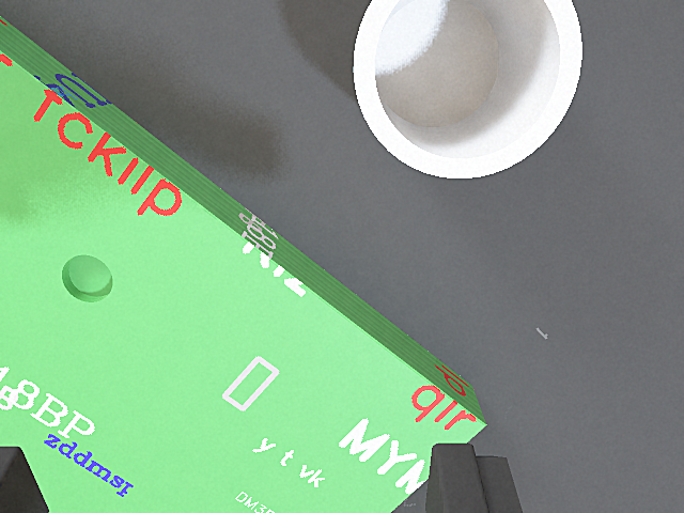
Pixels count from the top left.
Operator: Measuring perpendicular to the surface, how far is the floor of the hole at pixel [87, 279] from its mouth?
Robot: 0.004 m
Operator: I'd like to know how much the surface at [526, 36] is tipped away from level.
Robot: 89°
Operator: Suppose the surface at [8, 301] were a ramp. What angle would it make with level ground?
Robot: 0°
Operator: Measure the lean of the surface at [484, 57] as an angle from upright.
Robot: 90°
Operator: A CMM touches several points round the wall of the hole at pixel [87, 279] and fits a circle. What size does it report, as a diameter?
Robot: 0.014 m
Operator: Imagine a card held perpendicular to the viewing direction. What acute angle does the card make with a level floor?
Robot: 19°
